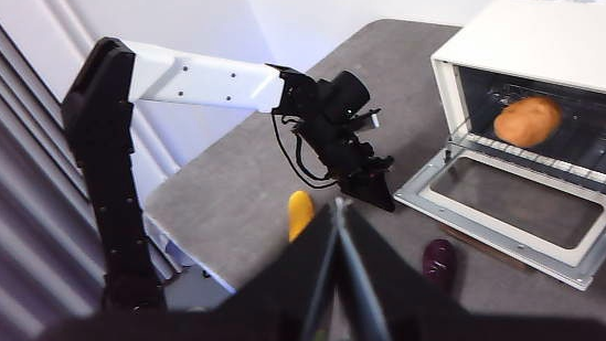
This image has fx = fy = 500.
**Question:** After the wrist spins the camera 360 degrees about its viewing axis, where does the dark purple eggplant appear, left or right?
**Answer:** right

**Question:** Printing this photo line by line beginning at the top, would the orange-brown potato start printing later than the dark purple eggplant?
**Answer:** no

